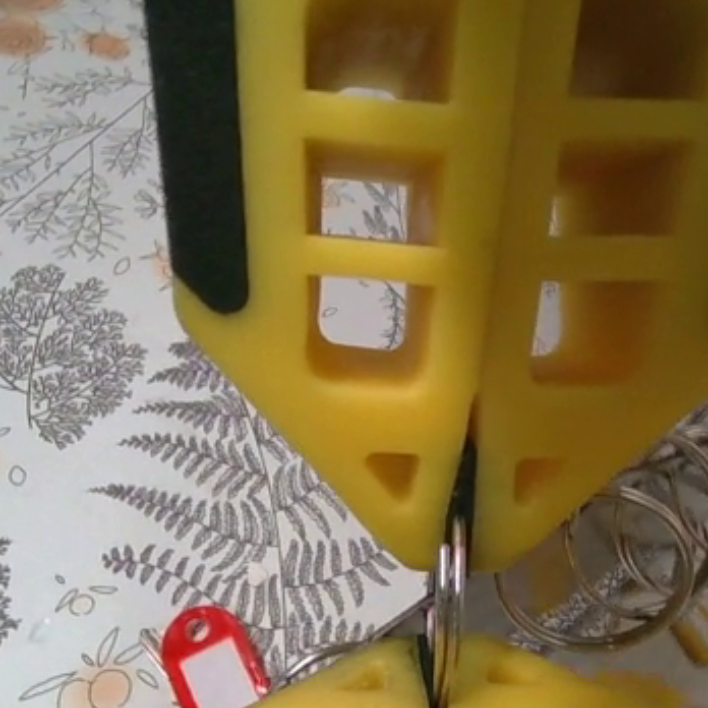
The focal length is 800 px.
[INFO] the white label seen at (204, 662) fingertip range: 0.136 m
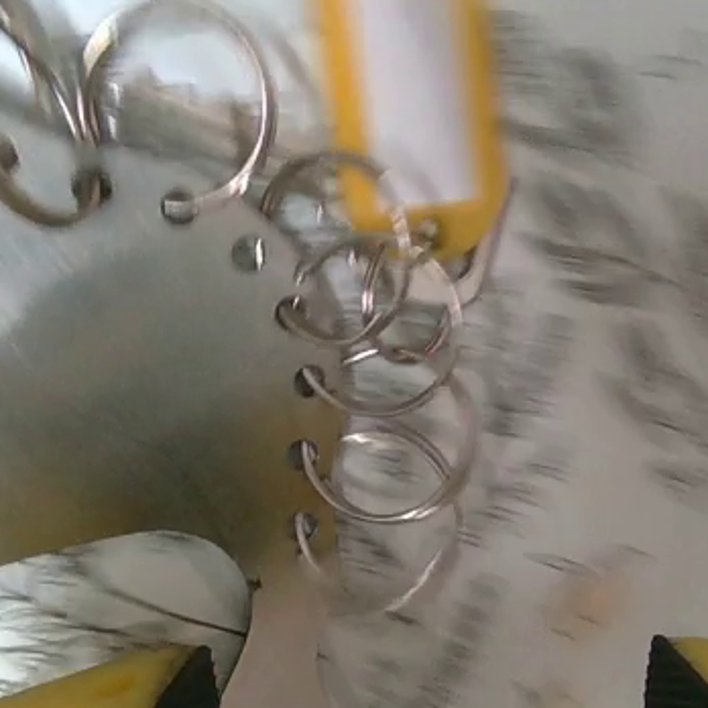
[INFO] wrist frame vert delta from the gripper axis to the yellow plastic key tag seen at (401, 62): up by 0.065 m
